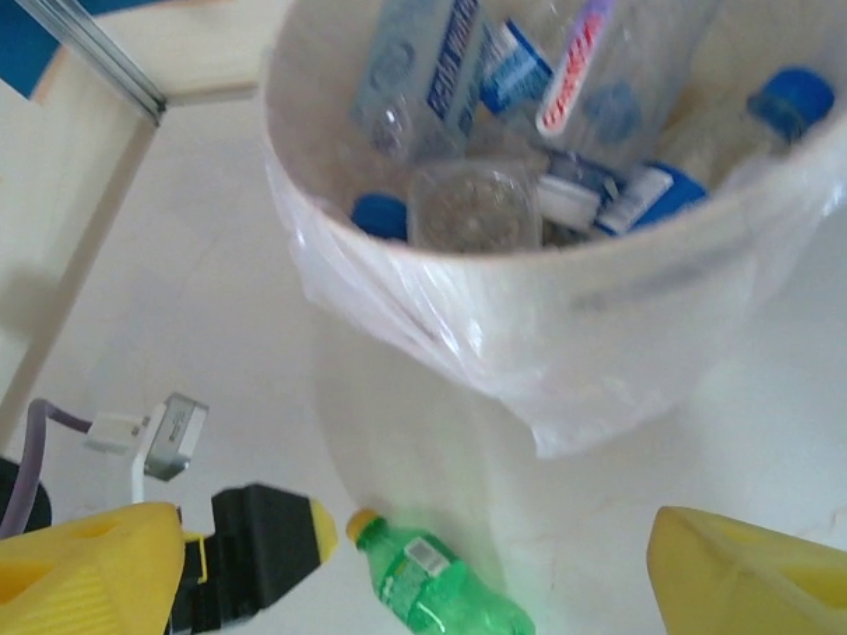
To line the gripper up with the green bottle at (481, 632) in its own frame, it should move 45 mm to the right and 261 mm down.
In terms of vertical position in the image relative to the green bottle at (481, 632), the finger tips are further up.
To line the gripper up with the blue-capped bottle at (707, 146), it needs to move 134 mm to the right.
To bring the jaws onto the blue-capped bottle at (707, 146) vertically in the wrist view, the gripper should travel 38 mm up.
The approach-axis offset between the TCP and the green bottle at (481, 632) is 163 mm.
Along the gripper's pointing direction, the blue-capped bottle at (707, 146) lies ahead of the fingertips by 195 mm.
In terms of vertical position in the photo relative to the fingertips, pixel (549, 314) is further up.
